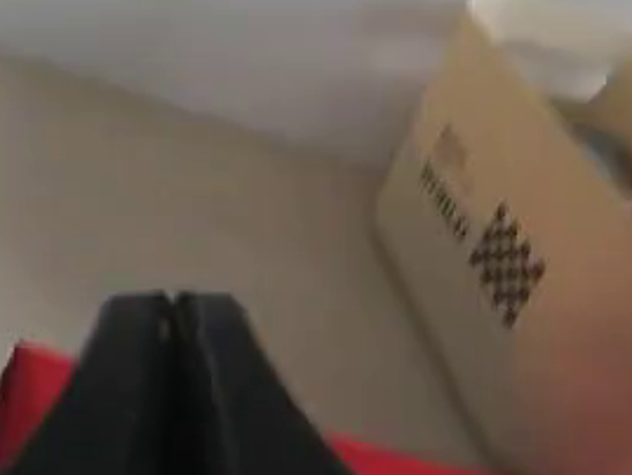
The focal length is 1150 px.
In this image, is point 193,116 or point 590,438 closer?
point 590,438

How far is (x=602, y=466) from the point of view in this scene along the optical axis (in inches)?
19.27

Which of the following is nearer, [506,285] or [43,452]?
[43,452]

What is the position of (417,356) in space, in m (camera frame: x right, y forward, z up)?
(0.045, 0.554, -0.053)

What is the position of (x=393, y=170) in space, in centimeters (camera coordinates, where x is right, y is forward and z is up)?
(4.0, 60.9, 3.5)

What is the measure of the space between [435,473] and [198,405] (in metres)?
0.388

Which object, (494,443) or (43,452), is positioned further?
(494,443)

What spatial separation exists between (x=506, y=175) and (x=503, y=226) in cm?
2.2

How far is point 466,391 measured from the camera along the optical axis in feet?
1.761

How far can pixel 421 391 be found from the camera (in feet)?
1.751

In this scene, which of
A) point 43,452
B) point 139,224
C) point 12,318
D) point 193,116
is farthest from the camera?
point 193,116

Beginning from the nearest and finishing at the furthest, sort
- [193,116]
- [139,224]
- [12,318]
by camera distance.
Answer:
[12,318]
[139,224]
[193,116]

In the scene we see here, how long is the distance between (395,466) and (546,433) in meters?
0.069

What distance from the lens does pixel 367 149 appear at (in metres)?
0.666

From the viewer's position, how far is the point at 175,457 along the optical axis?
0.326 feet

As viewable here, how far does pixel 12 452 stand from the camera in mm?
394

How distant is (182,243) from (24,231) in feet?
0.255

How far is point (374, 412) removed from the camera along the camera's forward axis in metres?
0.508

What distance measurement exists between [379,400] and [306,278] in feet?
0.257

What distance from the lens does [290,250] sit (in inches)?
23.04

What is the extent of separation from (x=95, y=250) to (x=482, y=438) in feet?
0.608

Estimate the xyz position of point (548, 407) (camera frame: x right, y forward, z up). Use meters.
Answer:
(0.091, 0.492, -0.066)

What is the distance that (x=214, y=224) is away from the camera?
57.6 cm
